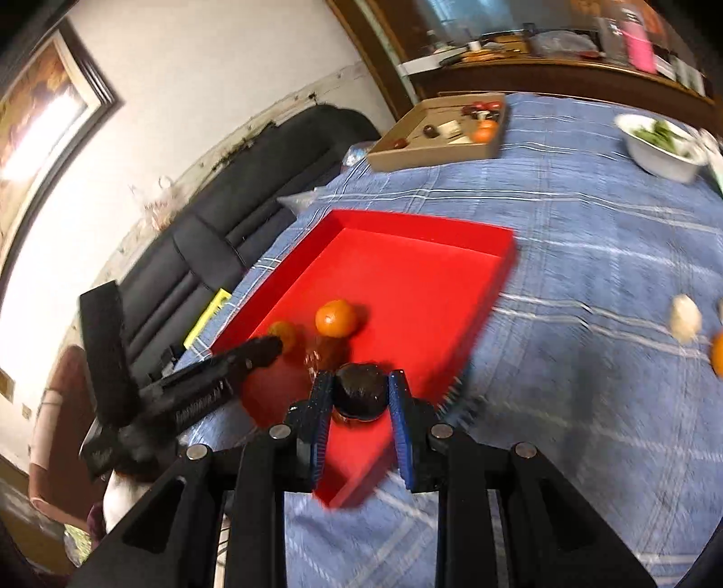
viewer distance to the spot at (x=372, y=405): 0.108 m
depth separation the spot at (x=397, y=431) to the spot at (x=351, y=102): 1.195 m
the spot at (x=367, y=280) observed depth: 0.280 m
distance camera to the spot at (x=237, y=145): 1.105 m
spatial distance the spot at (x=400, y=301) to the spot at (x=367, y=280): 0.051 m
